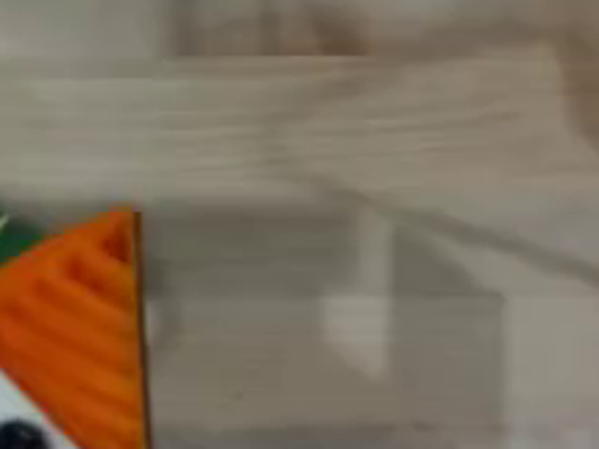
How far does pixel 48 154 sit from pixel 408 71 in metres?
0.14

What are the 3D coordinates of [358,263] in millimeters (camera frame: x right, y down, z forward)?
(21, 15, 387)

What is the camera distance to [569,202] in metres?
0.40

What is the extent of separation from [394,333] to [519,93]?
0.10 m

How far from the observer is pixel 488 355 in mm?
395

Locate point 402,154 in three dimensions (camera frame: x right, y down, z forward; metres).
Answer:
(0.038, -0.026, 0.393)

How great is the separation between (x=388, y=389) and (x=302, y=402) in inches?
1.29

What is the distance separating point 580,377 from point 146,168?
0.592 feet

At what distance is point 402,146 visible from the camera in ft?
1.29

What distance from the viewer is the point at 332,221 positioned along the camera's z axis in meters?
0.39

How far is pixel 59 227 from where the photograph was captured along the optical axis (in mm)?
364

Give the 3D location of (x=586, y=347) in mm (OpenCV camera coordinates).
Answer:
(106, 46, 402)

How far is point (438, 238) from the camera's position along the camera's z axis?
1.291ft

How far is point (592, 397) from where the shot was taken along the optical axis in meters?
0.40

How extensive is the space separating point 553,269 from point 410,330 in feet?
0.19

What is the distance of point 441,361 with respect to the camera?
39.1cm

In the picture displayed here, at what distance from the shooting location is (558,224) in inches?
15.87
